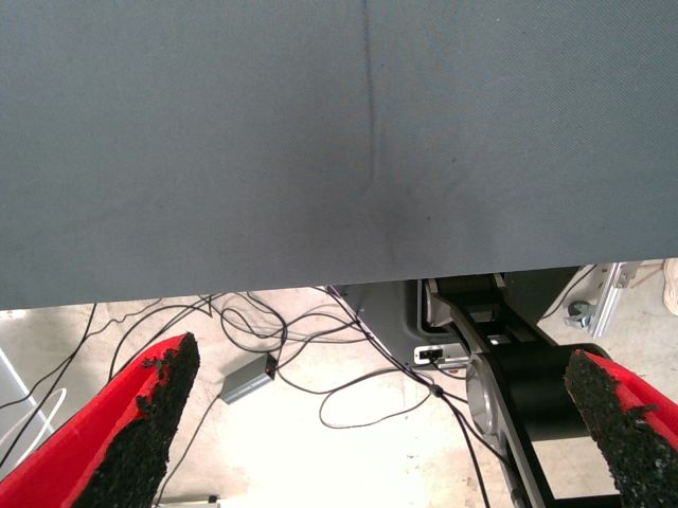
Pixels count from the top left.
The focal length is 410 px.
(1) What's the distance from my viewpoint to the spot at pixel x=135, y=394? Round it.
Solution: ~0.07m.
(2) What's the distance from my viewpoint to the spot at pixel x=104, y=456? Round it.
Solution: ~0.06m.
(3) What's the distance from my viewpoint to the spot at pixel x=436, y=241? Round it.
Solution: ~0.26m.
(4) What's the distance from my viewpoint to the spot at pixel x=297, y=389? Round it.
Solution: ~1.43m.
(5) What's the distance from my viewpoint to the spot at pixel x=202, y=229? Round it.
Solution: ~0.24m.
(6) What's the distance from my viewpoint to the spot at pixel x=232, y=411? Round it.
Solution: ~1.47m.
